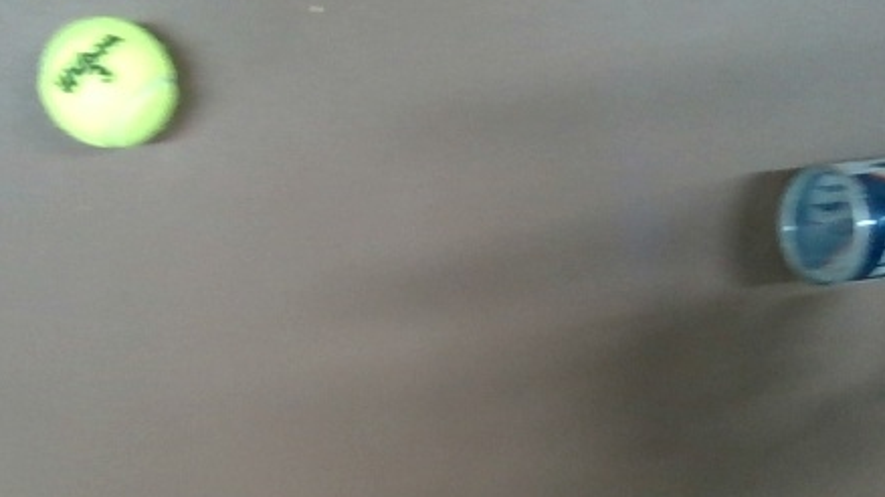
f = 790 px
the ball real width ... 0.070 metres
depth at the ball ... 0.398 metres
